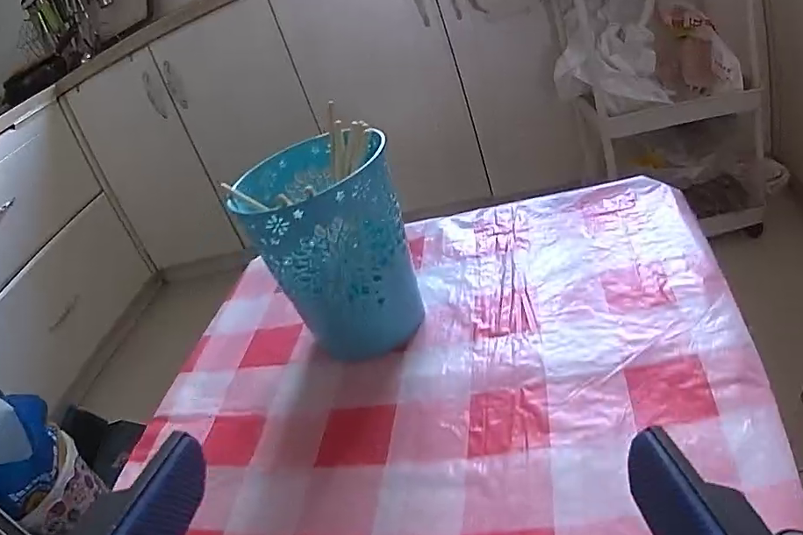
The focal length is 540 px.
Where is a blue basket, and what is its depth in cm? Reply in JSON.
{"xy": [333, 250], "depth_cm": 37.6}
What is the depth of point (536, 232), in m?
0.514
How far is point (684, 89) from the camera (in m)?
0.939
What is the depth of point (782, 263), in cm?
92.8
